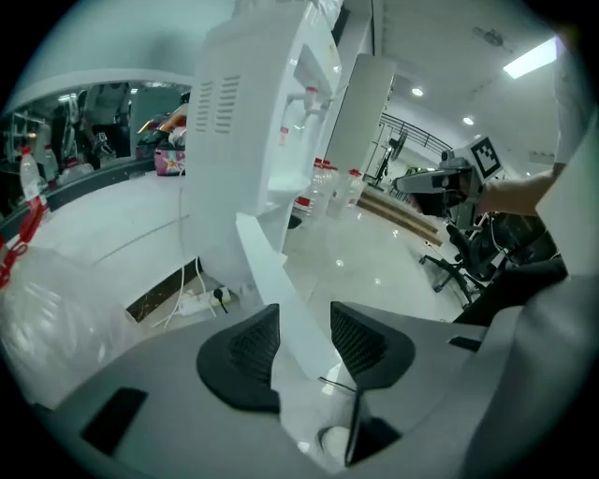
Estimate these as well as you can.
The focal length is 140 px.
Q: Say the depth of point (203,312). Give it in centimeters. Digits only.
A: 39.8
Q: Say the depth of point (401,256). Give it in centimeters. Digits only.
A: 110.3
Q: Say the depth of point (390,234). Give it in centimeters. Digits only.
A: 148.0
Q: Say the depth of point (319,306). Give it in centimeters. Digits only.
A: 55.8
